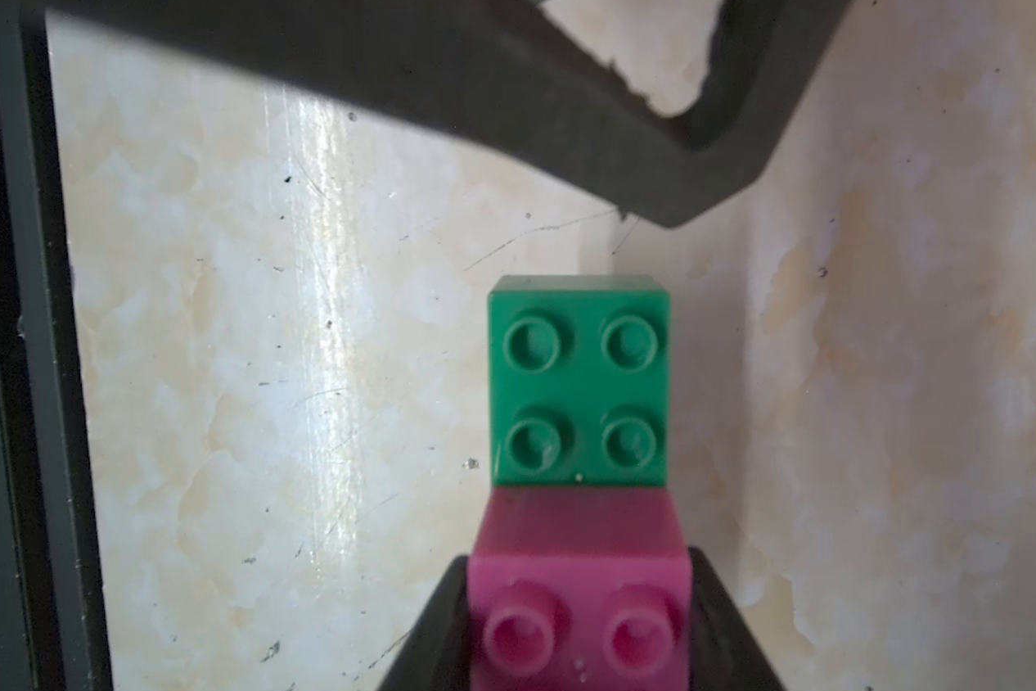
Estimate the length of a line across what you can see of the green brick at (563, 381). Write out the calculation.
True size ≈ 2.9 cm
Edges: (490, 381), (669, 382)
Size in pixels = √((669 − 490)² + (382 − 381)²) = 179 px
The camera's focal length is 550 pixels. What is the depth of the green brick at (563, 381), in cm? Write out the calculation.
Depth = focal length × true size / size in pixels = 550 × 2.9 / 179 = 8.9 cm
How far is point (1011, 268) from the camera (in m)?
0.176
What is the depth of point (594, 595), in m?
0.074
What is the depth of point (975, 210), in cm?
17.3
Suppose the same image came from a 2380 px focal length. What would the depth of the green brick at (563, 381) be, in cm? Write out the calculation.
Depth = focal length × true size / size in pixels = 2380 × 2.9 / 179 = 38.6 cm
